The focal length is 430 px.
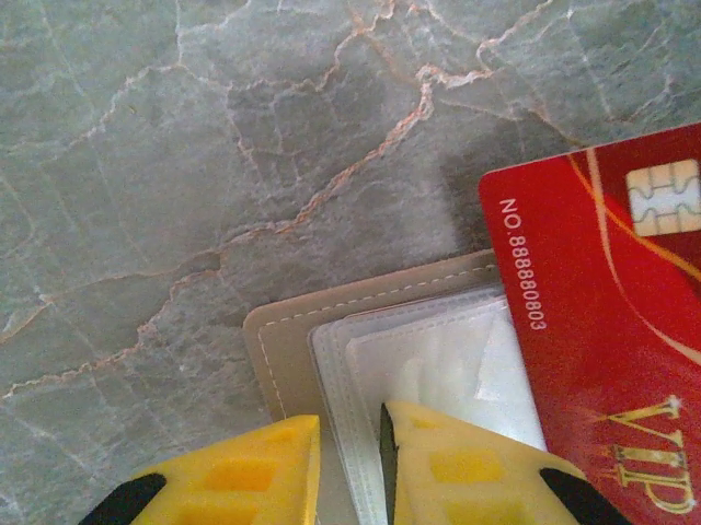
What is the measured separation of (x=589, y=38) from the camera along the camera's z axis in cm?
8.3

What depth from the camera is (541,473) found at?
0.202 ft

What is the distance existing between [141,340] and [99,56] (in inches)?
2.23

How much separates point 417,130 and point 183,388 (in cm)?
7.6

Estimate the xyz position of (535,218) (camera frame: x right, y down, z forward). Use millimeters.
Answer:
(33, -8, 75)

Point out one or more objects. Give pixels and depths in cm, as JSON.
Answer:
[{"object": "red VIP card", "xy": [613, 361], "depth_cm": 7.9}]

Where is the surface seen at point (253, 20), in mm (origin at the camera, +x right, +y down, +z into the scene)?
(-17, -44, 77)

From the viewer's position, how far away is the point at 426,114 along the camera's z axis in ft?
0.28

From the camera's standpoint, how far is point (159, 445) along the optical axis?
4.01 inches

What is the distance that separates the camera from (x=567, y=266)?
75mm

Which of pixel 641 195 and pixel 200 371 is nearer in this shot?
pixel 641 195

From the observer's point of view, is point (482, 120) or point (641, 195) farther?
point (482, 120)

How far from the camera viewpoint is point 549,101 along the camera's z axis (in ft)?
0.28

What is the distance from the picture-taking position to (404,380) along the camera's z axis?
0.328ft

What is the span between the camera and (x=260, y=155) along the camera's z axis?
0.276 ft

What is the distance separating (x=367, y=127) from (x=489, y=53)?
27 mm

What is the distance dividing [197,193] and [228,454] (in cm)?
4.9
